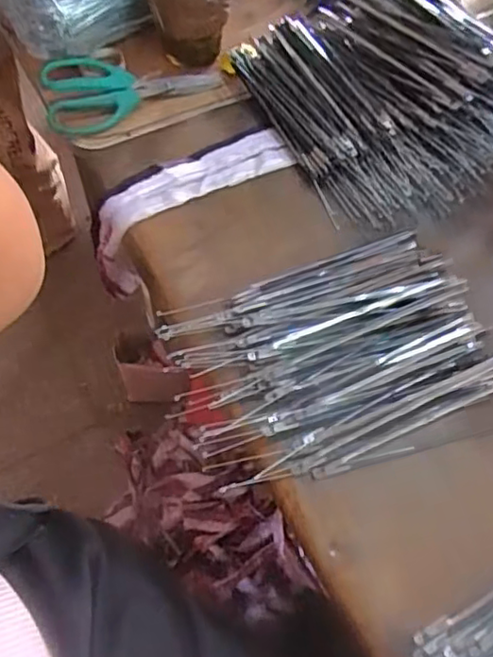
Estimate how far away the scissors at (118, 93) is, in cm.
63.9
